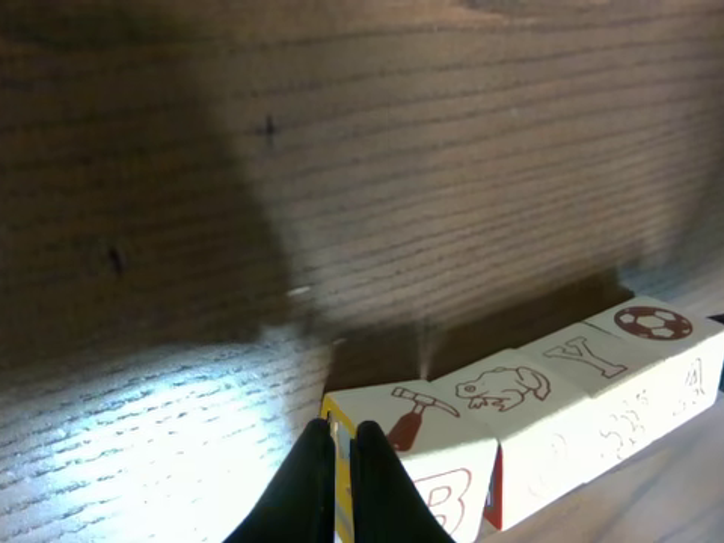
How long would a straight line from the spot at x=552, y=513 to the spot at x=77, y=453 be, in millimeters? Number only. 171
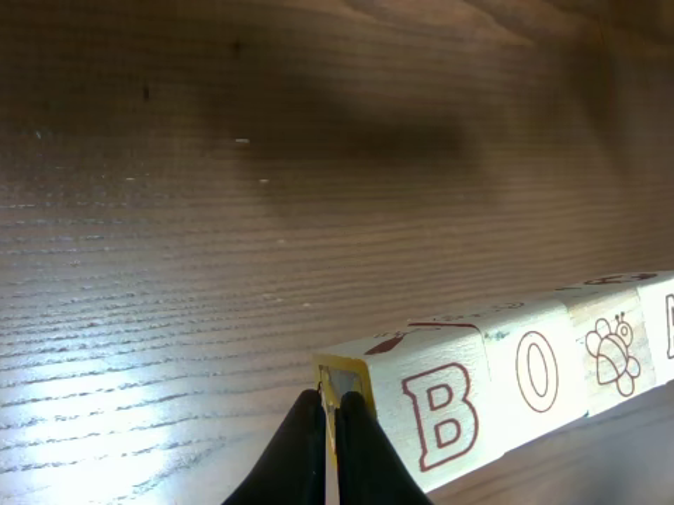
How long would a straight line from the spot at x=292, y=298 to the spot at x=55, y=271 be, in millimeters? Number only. 91
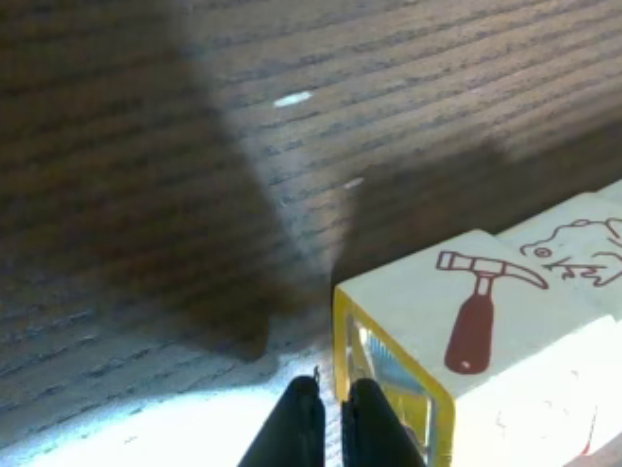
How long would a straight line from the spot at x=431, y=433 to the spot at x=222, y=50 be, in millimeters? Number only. 57
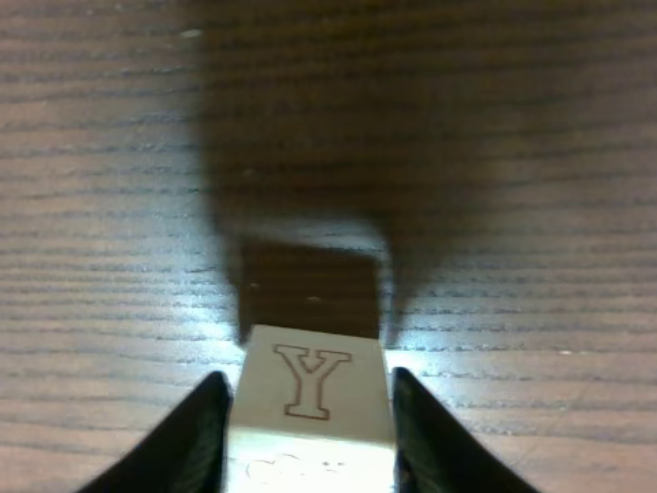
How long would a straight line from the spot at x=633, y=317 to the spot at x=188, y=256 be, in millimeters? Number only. 99
